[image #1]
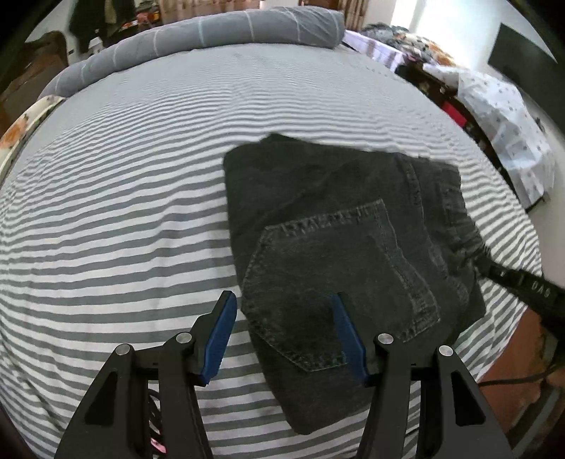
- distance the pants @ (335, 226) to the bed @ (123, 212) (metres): 0.208
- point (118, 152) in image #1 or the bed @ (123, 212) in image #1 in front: bed @ (123, 212) in image #1
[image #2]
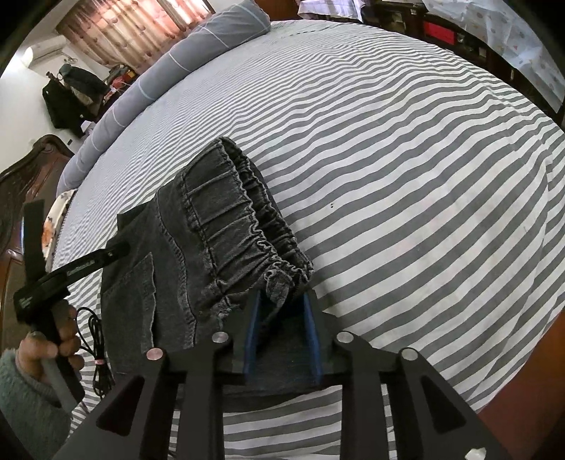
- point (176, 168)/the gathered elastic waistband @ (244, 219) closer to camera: gathered elastic waistband @ (244, 219)
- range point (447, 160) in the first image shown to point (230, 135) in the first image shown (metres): 0.375
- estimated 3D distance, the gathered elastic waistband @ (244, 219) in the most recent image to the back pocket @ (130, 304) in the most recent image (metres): 0.154
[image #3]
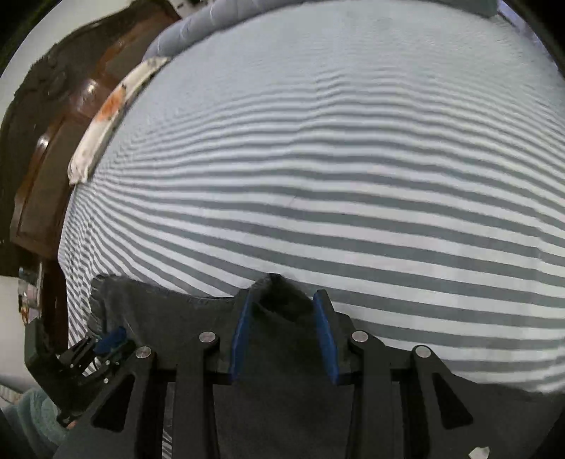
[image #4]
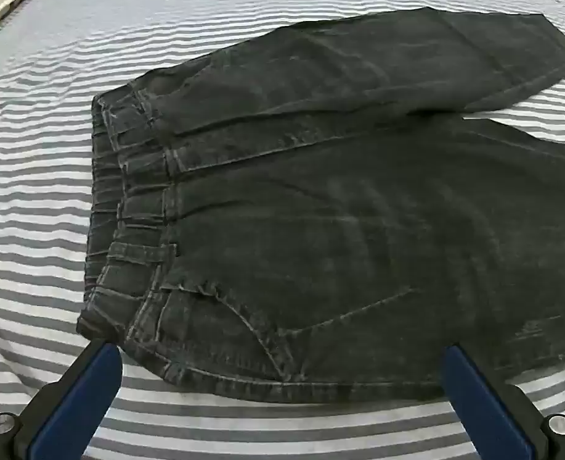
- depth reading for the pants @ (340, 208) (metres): 0.306
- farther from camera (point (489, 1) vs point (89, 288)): point (489, 1)
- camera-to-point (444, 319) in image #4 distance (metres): 0.259
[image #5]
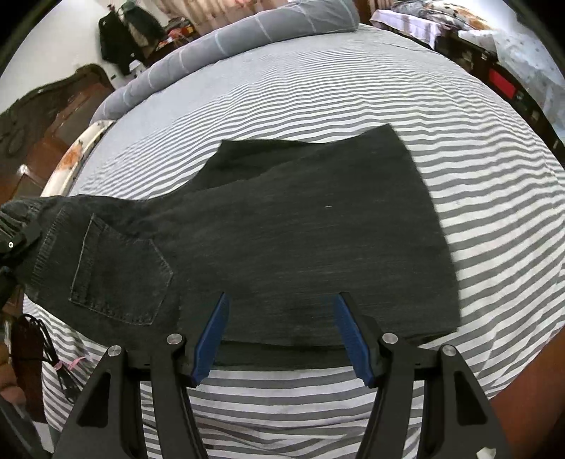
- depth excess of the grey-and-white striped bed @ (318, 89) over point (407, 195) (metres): 0.131
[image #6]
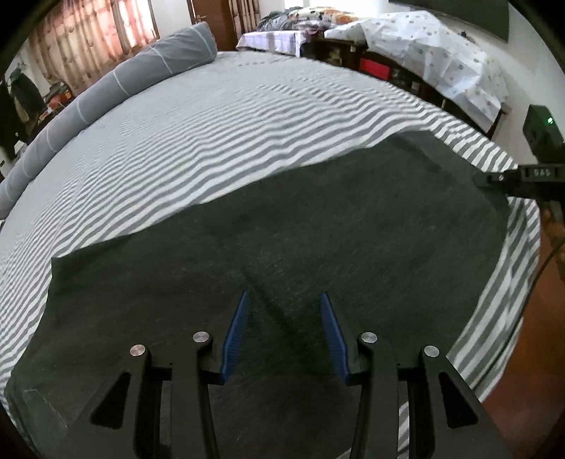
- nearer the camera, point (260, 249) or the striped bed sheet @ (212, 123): point (260, 249)
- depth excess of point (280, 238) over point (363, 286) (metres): 0.022
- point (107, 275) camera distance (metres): 0.140
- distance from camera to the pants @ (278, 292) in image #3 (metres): 0.155
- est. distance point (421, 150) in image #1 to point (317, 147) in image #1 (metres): 0.235
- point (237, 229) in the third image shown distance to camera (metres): 0.194
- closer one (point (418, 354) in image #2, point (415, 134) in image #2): point (418, 354) in image #2
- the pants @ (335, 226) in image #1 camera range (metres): 0.161
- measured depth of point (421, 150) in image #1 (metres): 0.294
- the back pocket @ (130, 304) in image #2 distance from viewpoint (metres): 0.174
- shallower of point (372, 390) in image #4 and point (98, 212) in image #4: point (372, 390) in image #4
